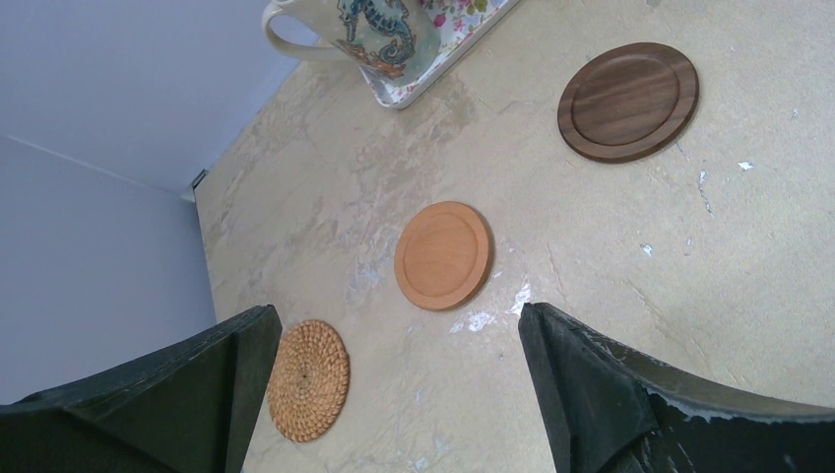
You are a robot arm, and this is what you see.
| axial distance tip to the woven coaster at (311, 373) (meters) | 0.090 |
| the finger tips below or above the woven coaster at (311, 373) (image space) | above |
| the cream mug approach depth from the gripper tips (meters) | 0.294 |
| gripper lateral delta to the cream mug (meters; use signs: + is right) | -0.028 |
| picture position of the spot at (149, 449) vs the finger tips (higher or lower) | lower |
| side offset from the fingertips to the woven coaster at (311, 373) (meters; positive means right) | -0.095 |
